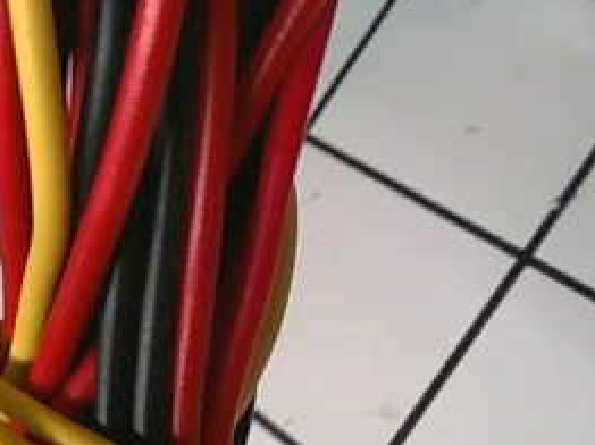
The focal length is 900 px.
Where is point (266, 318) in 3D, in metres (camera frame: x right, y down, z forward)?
(-0.003, 0.009, 0.085)

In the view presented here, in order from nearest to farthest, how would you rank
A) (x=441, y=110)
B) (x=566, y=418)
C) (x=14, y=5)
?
(x=14, y=5)
(x=566, y=418)
(x=441, y=110)

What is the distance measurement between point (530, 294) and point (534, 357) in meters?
0.022

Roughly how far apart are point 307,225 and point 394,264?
0.038m

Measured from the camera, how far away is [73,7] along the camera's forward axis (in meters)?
0.071

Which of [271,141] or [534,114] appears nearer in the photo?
[271,141]

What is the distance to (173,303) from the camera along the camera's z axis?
7.6 centimetres

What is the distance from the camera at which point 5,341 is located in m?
0.080

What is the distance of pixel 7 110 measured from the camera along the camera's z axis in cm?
7.2

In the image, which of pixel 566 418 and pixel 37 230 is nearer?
pixel 37 230

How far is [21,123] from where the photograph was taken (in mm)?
73

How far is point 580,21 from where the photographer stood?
1.111 feet

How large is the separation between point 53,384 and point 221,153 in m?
0.026

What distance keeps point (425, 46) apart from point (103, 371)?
29.9 cm

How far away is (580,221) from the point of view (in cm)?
31.7

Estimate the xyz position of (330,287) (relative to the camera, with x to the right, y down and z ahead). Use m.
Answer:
(0.011, 0.024, 0.341)

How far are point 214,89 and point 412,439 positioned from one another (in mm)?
259

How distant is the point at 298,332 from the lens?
0.341 meters

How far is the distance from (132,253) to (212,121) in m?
0.013

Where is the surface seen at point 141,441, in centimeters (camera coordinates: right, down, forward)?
(-1.4, 1.9, 7.7)

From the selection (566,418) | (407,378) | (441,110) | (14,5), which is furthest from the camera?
(441,110)

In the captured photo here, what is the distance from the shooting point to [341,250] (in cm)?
34.4

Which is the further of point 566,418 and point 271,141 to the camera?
point 566,418
